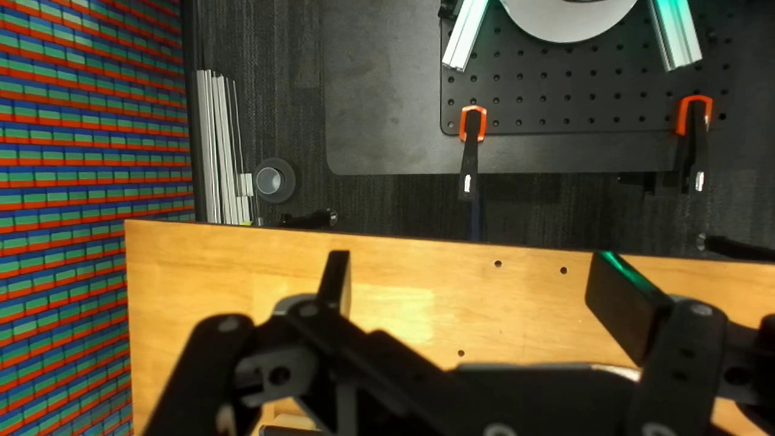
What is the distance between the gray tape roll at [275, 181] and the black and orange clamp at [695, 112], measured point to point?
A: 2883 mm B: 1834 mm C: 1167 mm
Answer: C
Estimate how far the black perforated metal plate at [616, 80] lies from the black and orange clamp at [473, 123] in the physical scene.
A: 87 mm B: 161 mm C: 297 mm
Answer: B
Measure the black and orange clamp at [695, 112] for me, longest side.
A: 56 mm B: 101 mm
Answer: B
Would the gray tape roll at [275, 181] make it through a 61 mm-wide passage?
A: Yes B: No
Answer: B
